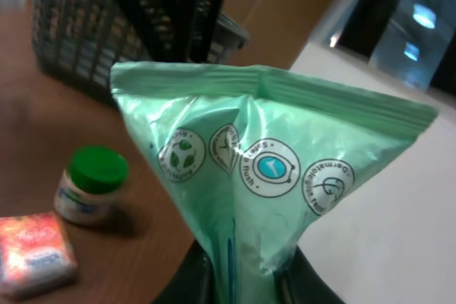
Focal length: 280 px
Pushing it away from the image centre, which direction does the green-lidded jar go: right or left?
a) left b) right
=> a
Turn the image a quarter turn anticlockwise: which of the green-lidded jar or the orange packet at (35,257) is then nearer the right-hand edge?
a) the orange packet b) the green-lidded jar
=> a
